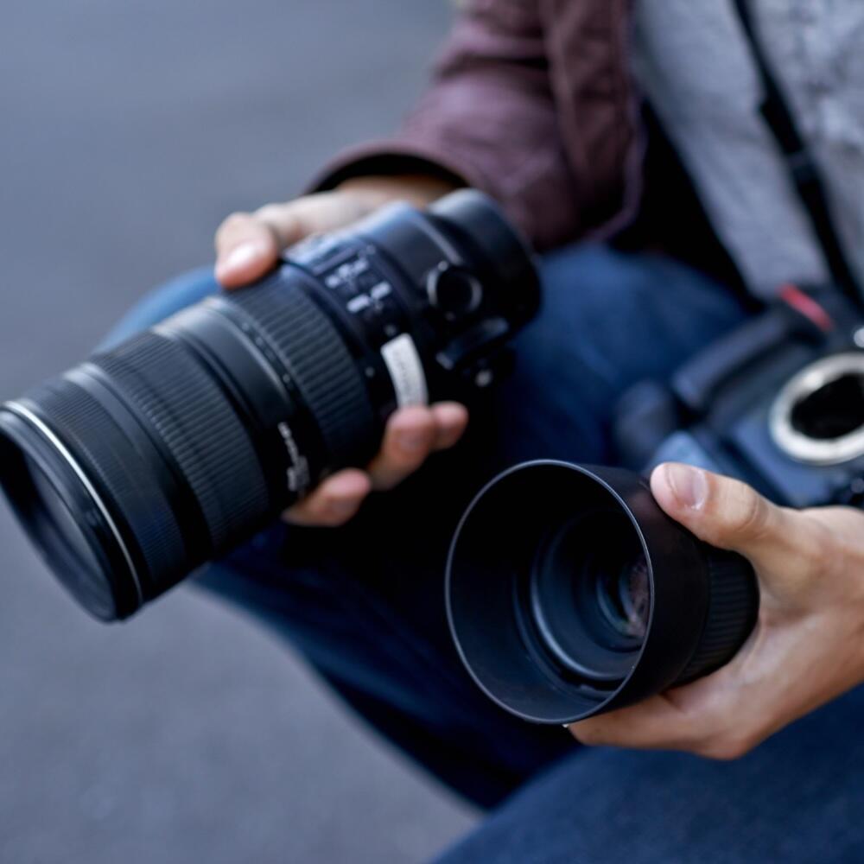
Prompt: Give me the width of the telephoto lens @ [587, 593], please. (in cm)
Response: 8.5 centimeters.

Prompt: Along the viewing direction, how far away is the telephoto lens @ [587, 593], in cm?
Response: 61.4 centimeters.

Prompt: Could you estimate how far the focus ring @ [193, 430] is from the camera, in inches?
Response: 25.6 inches.

